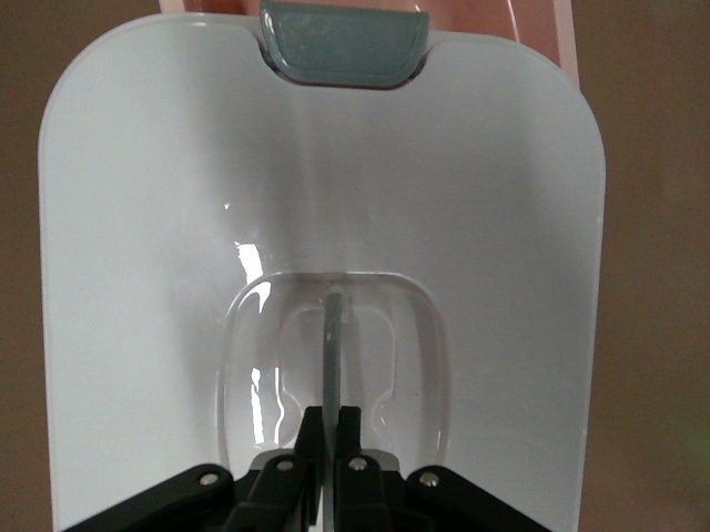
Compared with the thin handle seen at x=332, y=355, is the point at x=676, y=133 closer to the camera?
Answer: nope
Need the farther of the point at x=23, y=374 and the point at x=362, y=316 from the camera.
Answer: the point at x=23, y=374
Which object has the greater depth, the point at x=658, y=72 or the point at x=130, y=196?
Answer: the point at x=658, y=72
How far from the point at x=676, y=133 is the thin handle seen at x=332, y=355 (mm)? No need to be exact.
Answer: 453 millimeters
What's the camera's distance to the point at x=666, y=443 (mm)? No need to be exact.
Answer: 474 millimeters
